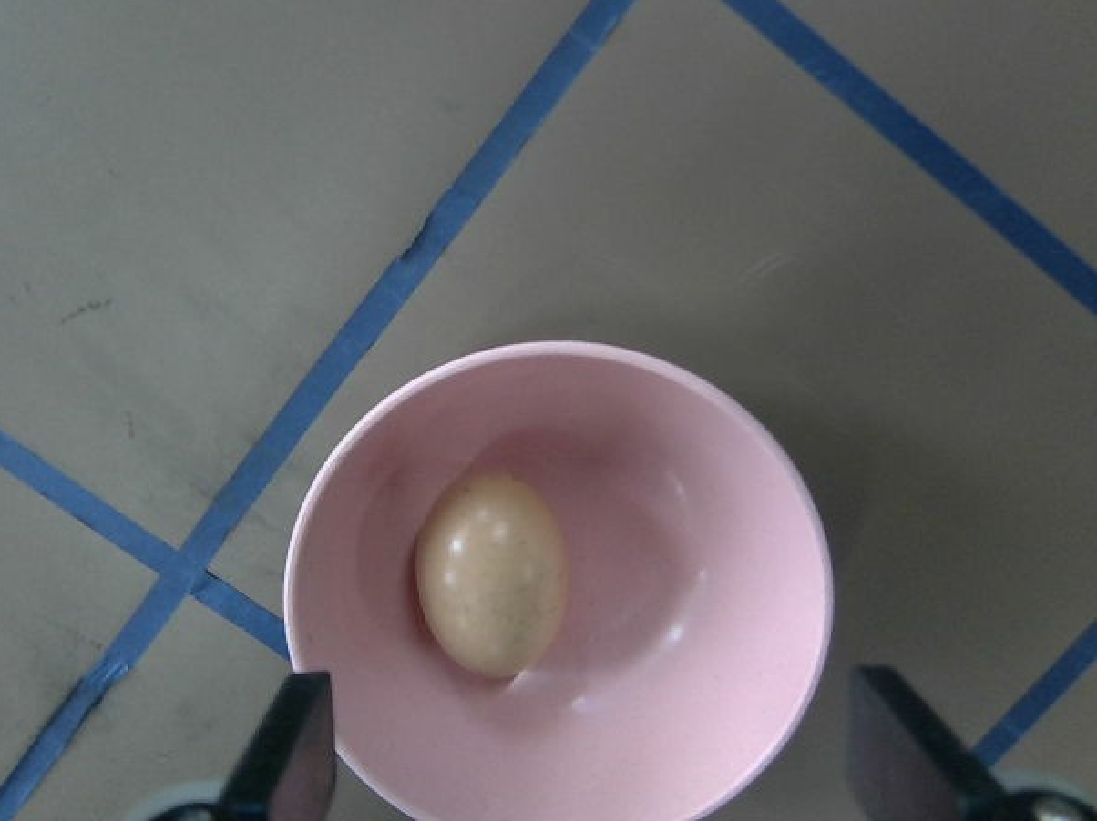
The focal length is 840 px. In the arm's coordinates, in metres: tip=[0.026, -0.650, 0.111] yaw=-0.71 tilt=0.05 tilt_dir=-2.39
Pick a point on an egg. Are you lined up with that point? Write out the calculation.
Egg: pixel (491, 572)
Spot straight below the gripper: (562, 537)
Offset right in the picture ≈ -0.021 m
Offset up in the picture ≈ -0.006 m
Picture right, in the arm's axes = (cos(yaw), sin(yaw)) = (cos(-0.71), sin(-0.71)) = (0.758, -0.652)
Picture up, in the arm's axes = (-sin(yaw), cos(yaw)) = (0.652, 0.758)
Move = offset right * picture right + offset up * picture up = -0.021 * (0.758, -0.652) + (-0.006) * (0.652, 0.758) = (-0.020, 0.009) m
New position = tip + move = (0.026, -0.650) + (-0.020, 0.009) = (0.006, -0.641) m
Length of the move = sqrt((-0.020)^2 + 0.009^2) = 0.022 m
Lined up (within 0.02 m)? 0.022 >= 0.02, so no
